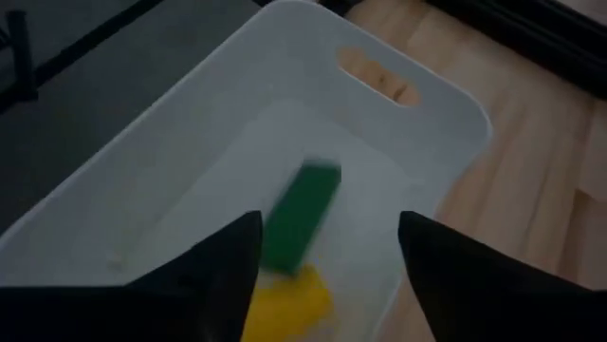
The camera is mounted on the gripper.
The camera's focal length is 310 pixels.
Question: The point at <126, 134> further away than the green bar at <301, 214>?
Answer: no

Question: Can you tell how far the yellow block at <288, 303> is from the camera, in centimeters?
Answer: 15.9

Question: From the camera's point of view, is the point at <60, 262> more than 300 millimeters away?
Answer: no

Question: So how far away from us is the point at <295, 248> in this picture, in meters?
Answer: 0.171

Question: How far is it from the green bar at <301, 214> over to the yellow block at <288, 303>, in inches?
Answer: 1.9

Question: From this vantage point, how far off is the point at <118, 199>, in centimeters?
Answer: 14.0

